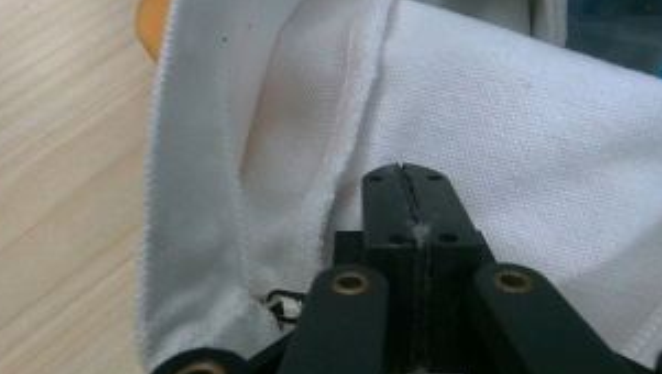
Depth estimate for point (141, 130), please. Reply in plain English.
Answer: Maybe 0.158 meters.
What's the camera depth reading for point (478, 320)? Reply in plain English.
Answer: 0.069 meters from the camera.
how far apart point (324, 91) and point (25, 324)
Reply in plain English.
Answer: It comes to 0.100 meters.
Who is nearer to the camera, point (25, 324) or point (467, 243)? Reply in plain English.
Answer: The nearer one is point (467, 243).
